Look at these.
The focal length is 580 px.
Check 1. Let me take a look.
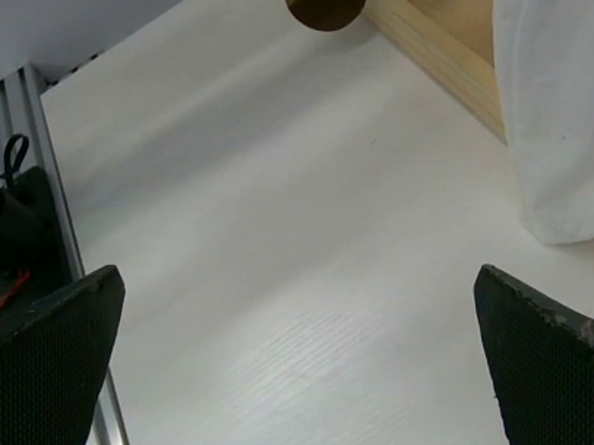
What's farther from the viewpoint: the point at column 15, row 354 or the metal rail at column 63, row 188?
the metal rail at column 63, row 188
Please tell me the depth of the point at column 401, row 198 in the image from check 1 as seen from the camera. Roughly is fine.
around 17 in
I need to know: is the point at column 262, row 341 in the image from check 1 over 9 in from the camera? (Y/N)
Y
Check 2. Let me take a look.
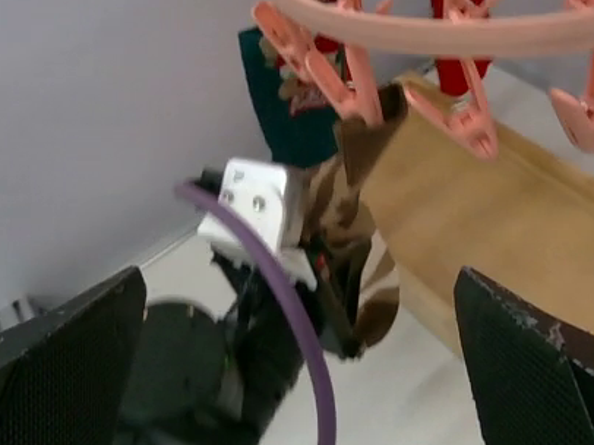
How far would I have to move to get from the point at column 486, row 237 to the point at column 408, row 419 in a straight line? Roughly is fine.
around 9 in
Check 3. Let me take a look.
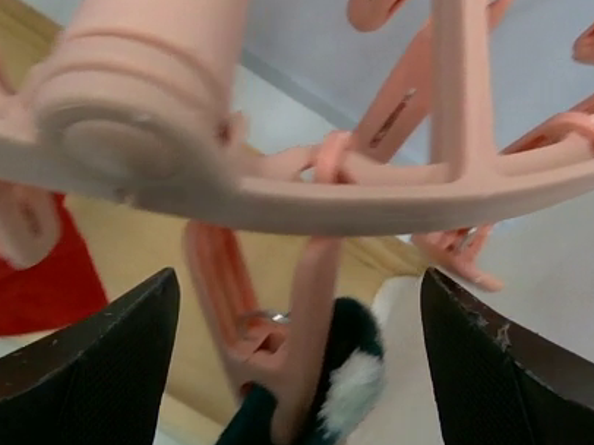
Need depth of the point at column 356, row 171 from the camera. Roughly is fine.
around 4 in
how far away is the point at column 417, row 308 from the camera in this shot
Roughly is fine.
around 18 in
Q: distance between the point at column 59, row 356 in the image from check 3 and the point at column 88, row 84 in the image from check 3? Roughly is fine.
around 2 in
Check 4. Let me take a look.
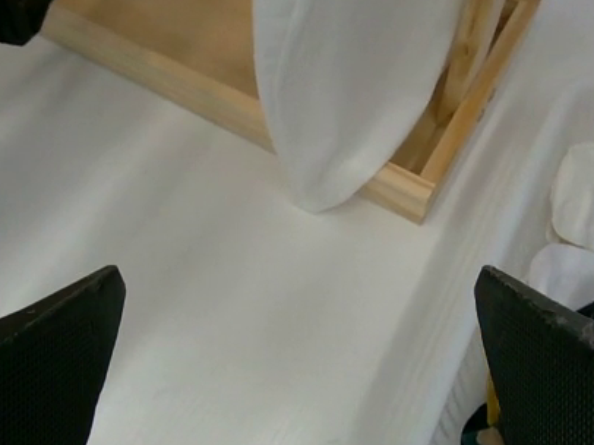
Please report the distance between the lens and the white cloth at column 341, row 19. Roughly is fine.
around 12 in
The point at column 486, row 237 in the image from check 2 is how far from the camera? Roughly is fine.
around 25 in
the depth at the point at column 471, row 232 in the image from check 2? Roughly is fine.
around 26 in
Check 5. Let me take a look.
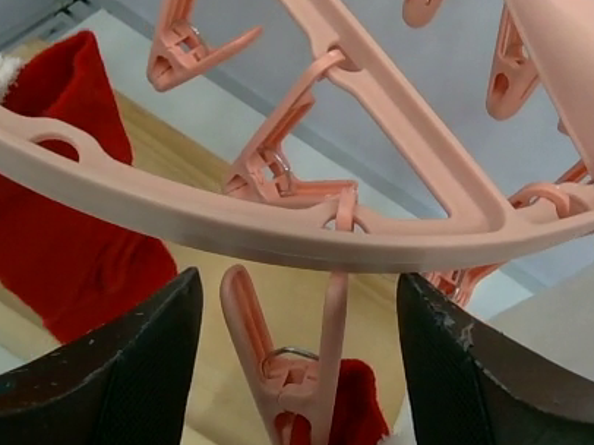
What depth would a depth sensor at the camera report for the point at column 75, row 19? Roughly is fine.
around 26 in
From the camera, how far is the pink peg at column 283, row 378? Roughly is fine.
around 6 in
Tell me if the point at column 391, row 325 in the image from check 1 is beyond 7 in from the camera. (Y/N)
Y
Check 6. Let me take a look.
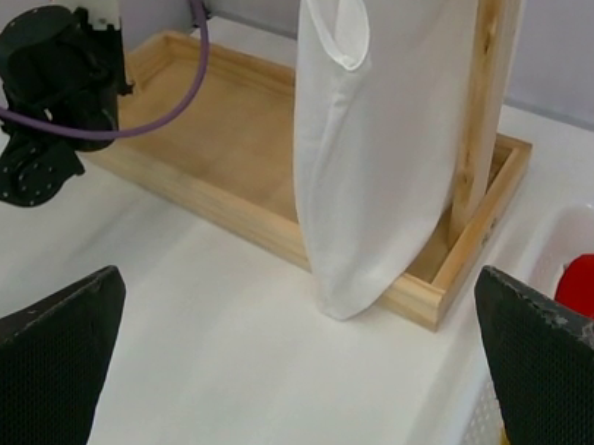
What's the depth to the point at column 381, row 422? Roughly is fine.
around 20 in
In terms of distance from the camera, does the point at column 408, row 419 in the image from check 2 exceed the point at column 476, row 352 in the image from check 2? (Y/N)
Y
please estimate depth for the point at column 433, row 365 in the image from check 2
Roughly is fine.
around 23 in
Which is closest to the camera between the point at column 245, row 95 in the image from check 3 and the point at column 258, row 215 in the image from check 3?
the point at column 258, row 215 in the image from check 3
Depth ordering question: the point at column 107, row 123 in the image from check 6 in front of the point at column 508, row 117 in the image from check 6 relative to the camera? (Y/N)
Y
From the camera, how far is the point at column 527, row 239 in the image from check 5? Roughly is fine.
around 5 in
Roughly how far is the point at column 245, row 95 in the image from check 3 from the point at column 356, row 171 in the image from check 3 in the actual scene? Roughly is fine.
around 21 in
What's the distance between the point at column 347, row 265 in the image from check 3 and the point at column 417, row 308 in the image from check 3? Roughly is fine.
around 4 in
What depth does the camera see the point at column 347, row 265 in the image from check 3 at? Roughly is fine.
around 22 in
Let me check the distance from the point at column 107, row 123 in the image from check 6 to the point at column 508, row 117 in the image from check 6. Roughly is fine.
around 19 in
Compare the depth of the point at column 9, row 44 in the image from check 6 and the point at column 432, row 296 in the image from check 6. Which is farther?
the point at column 432, row 296 in the image from check 6
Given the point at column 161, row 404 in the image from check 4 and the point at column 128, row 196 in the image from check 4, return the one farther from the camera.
the point at column 128, row 196 in the image from check 4
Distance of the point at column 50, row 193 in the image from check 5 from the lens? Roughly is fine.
around 4 in
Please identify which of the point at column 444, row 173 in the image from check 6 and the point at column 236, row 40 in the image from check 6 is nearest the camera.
the point at column 444, row 173 in the image from check 6
